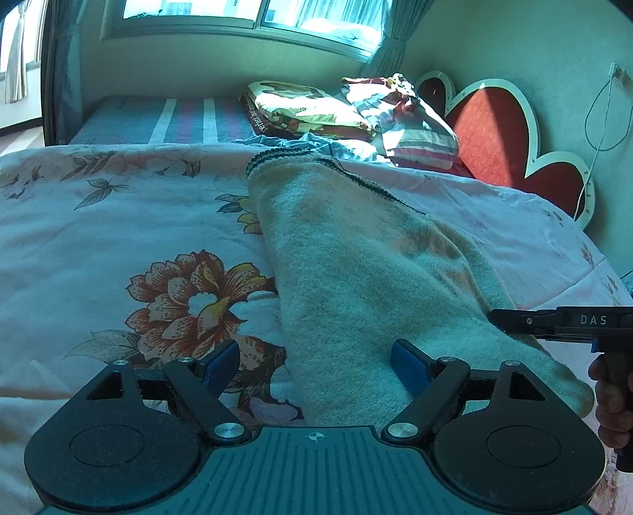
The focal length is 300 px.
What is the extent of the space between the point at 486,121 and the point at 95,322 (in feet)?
5.68

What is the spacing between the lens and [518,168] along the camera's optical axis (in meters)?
1.13

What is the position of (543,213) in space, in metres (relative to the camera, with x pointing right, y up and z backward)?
(0.572, 0.154, -0.572)

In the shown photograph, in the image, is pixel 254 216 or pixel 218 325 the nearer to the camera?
pixel 218 325

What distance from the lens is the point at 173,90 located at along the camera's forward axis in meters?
1.24

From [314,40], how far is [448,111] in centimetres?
89.2

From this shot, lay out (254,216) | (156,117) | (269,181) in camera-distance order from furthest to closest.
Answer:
(156,117), (254,216), (269,181)

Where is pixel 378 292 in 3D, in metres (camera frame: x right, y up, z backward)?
(0.037, -0.010, -0.173)

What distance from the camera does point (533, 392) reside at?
67mm

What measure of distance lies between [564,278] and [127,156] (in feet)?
2.23

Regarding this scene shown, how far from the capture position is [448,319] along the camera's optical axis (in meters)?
0.17

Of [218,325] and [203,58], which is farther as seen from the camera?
[203,58]

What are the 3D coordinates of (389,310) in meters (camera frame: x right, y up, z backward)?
(0.043, -0.020, -0.167)

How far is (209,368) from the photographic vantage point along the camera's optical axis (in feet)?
0.35

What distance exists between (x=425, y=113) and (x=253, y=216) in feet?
4.30

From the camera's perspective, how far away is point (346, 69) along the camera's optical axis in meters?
1.50

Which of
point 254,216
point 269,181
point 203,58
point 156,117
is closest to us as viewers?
point 269,181

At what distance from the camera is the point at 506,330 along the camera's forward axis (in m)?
0.18

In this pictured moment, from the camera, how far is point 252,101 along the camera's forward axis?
1.19 meters

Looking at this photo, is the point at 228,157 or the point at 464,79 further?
the point at 464,79

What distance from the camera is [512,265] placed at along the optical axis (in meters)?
0.35

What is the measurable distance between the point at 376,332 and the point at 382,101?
138.2 cm

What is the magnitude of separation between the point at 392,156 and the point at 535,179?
2.337ft
